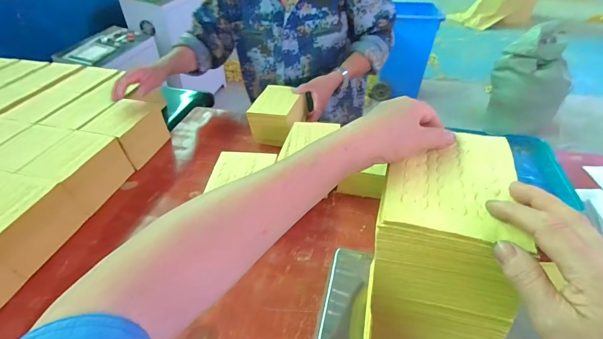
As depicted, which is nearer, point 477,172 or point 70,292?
point 70,292

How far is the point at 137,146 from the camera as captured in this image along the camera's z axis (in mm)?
821

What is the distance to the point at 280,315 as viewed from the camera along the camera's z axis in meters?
0.541

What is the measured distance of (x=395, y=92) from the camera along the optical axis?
8.725 ft

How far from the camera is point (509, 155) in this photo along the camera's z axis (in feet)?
1.089

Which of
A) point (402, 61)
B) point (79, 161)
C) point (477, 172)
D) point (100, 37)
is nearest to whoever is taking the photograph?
point (477, 172)

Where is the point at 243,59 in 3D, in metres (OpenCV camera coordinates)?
(-0.193, -0.370, 1.095)

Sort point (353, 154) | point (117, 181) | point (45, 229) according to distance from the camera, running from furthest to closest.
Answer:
point (117, 181) → point (45, 229) → point (353, 154)

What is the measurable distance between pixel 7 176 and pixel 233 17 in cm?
70.3

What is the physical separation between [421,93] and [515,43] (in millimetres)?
662

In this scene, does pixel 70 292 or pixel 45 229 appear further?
pixel 45 229

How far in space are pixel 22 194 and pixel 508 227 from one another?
2.518ft

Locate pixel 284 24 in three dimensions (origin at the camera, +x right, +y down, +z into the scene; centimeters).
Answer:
(-5.0, -42.5, 95.7)

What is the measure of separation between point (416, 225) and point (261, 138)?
2.150 feet

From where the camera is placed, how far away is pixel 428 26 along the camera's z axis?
7.561 ft

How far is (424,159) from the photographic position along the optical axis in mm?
338

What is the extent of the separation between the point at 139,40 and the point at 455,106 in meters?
2.245

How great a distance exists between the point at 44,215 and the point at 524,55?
255.7 centimetres

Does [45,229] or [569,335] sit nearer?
[569,335]

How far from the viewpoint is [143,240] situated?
0.227 m

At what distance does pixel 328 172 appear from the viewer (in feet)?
0.930

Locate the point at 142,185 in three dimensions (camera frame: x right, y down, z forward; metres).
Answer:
(-0.393, 0.039, 0.807)

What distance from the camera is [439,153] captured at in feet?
1.134
